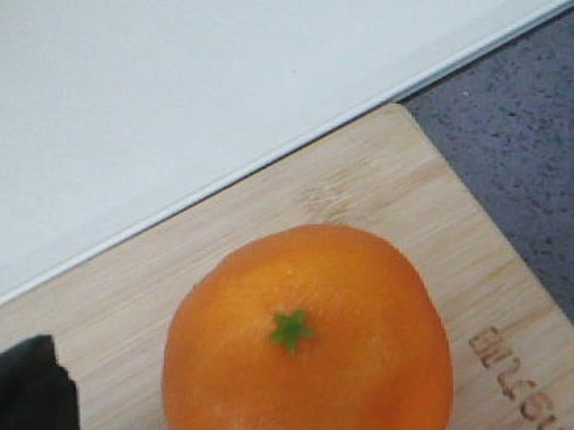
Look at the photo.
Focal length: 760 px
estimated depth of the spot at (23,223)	27 cm.
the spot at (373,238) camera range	19 cm.
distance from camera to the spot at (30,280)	25 cm.
